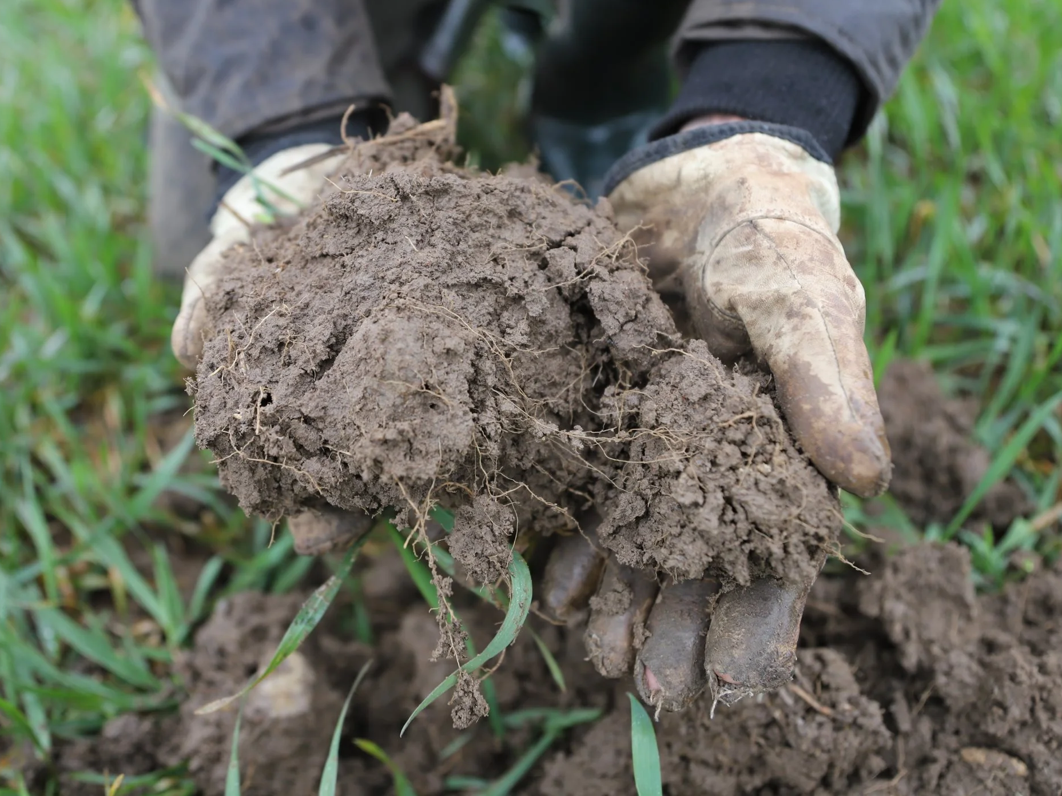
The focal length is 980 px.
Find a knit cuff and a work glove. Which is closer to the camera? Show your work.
Knit cuff: at (771, 88), depth ≈ 40.5 cm
Work glove: at (812, 347), depth ≈ 31.2 cm
Comparison: 31.2 < 40.5
Closer: work glove
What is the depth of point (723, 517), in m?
0.30
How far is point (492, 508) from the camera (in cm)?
31.2
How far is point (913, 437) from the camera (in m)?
0.46
